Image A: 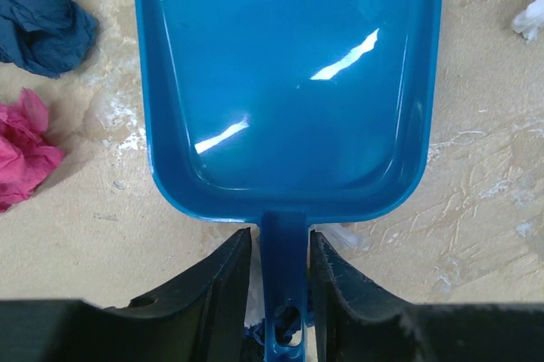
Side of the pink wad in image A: left.
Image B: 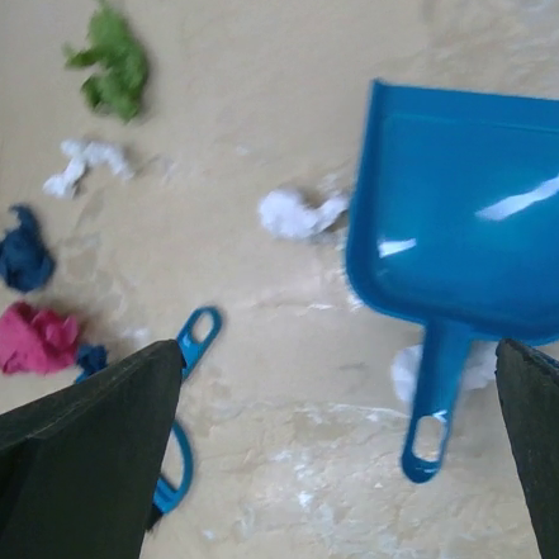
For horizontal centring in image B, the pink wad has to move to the right.
